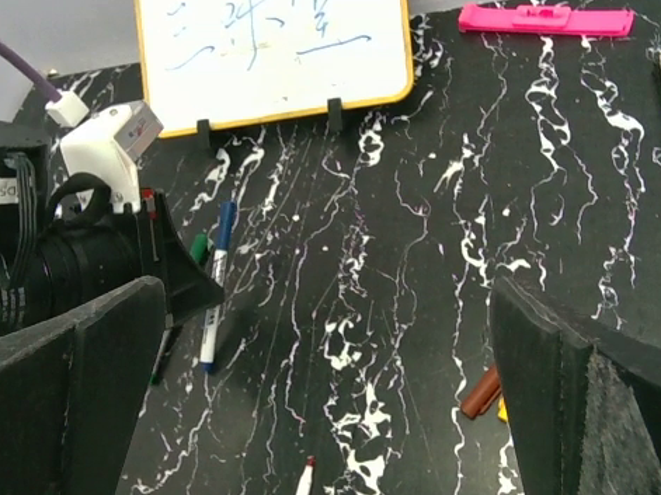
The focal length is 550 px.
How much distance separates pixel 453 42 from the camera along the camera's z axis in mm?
543

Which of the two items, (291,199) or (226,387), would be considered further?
(291,199)

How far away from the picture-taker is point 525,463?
12.0cm

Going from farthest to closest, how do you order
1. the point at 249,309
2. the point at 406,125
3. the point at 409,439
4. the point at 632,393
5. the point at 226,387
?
1. the point at 406,125
2. the point at 249,309
3. the point at 226,387
4. the point at 409,439
5. the point at 632,393

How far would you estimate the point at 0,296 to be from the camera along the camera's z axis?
0.934 ft

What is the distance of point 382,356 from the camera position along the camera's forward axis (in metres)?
0.415

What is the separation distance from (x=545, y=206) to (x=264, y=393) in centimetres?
26.3

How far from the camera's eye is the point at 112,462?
0.391 feet

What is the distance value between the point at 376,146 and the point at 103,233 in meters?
0.263

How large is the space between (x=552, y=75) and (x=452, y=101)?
0.298 feet

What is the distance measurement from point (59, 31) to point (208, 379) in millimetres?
571

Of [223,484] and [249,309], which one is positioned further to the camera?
[249,309]

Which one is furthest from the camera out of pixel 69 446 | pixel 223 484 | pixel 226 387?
pixel 226 387

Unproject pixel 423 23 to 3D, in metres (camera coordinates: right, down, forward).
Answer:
(0.099, -0.239, 0.574)

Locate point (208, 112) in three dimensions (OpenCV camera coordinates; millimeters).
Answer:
(-126, -140, 573)

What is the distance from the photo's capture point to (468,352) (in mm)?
392

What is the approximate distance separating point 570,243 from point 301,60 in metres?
0.303

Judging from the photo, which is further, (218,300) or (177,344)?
(177,344)

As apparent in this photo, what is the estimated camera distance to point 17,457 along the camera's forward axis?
0.084m

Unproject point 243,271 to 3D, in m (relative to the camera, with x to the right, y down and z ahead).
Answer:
(-0.078, 0.021, 0.504)

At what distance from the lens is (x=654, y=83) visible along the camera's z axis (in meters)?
0.435

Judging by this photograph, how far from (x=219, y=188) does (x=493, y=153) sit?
0.273 meters

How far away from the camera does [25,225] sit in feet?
0.923
